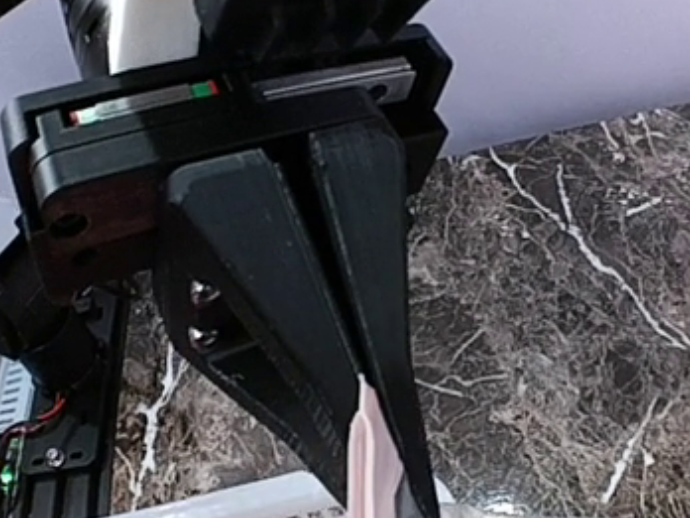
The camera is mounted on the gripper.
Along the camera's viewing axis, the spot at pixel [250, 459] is 17.5 inches out.
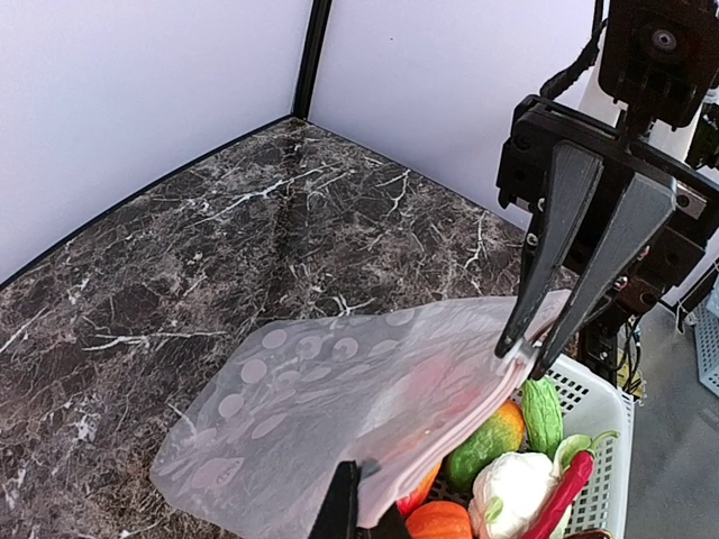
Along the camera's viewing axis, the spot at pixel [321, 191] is 25.3 inches out.
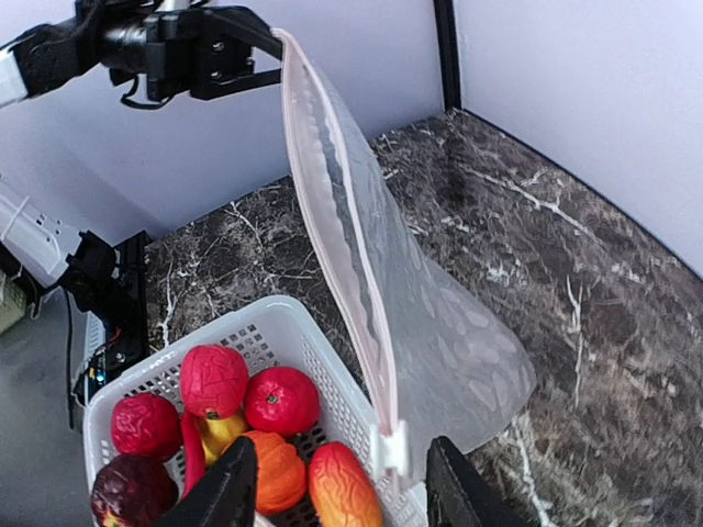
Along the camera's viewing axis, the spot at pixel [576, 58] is 17.0 inches out.
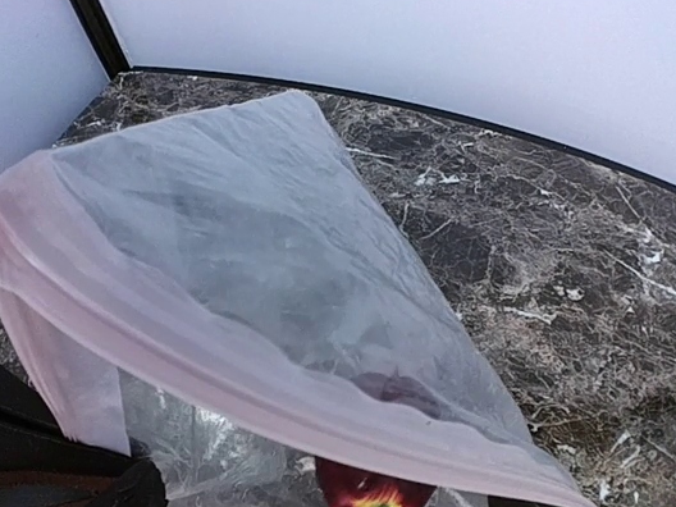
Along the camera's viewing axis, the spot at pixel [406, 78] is 18.7 inches out.
